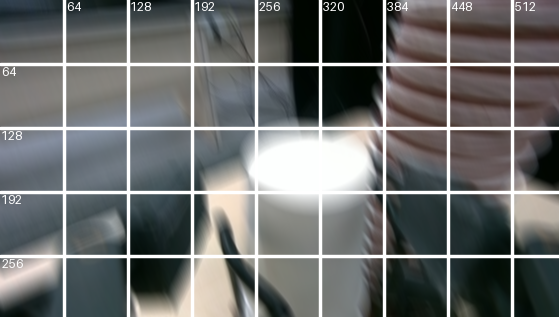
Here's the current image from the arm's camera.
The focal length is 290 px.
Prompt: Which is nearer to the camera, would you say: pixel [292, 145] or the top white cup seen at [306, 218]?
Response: the top white cup seen at [306, 218]

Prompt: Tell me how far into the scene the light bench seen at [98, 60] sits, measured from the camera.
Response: ~46.0 inches

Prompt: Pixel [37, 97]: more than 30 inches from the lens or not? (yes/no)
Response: yes

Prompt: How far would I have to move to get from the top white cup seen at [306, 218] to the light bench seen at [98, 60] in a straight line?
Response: ~53.7 inches

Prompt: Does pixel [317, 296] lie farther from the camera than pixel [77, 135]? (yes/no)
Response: no

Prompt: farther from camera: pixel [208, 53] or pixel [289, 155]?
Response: pixel [208, 53]

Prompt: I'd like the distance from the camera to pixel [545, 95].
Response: ~4.8 inches

